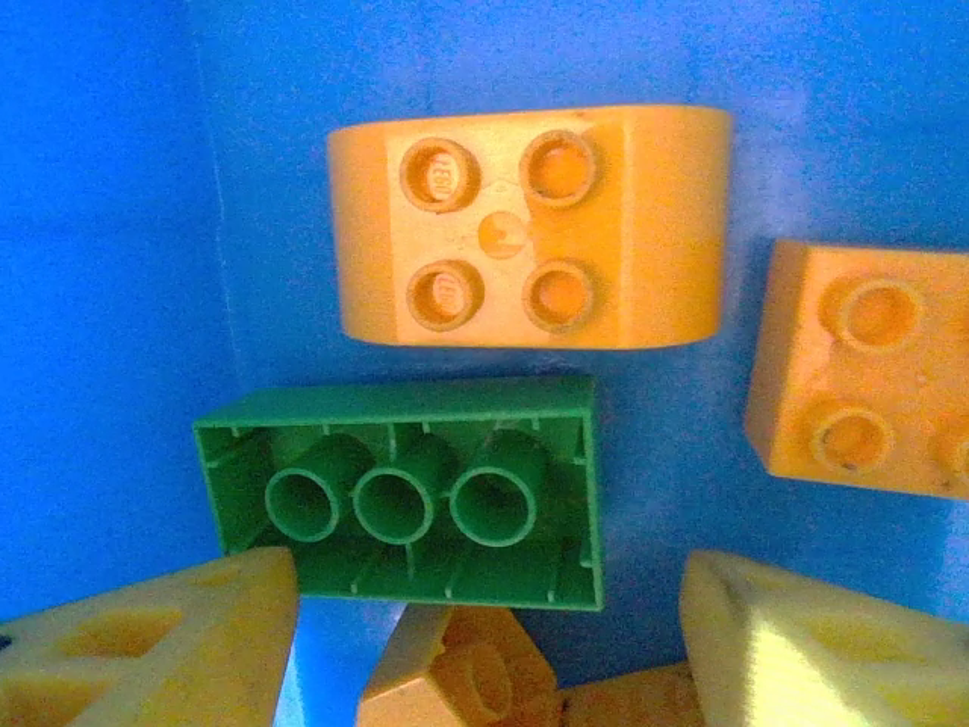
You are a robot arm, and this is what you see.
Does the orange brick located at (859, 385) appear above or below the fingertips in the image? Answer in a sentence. In the image, the orange brick located at (859, 385) is above the fingertips.
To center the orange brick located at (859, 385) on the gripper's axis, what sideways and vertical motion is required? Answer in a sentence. Aiming the tool tip at the orange brick located at (859, 385) without moving forward requires 1.9 inches right and 1.4 inches up.
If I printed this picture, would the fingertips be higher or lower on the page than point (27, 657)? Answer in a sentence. In the picture, the fingertips appear higher than point (27, 657).
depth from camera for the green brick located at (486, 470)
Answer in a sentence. Along the camera's viewing axis, the green brick located at (486, 470) is 3.4 inches out.
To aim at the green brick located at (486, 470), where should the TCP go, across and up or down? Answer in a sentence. Lining up the fingers on the green brick located at (486, 470) means moving them 0.0 inches left and 0.8 inches up.
